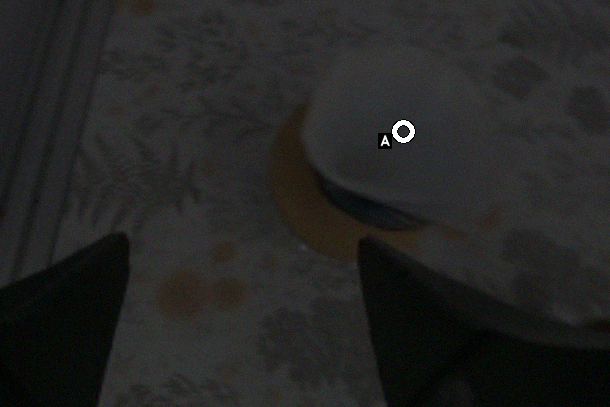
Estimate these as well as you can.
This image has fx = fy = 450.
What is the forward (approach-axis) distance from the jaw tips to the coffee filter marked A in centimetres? 12.1 centimetres
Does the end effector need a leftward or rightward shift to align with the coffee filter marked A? right
